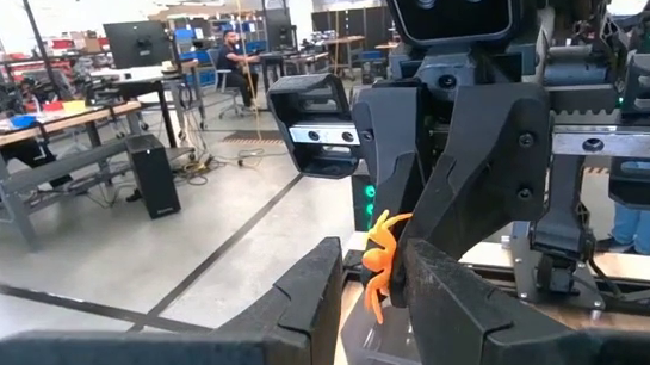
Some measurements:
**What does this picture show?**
It shows black robot grippers up close with a small orange leggy object between the fingers, in a busy workshop.

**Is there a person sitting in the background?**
Yes, a person is sitting near a desk in the background.

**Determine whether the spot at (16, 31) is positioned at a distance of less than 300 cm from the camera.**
no

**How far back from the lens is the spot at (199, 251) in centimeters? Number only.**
268

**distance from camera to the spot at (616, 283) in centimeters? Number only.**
62

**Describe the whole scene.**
Black robotic grippers are in the foreground, with a small orange plastic trinket with thin legs held between black gripper fingers. Behind them is a large workshop with a pale floor marked by dark lines, along with workbenches, monitors and cables. A person is sitting in the background.

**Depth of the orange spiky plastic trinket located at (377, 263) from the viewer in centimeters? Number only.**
12

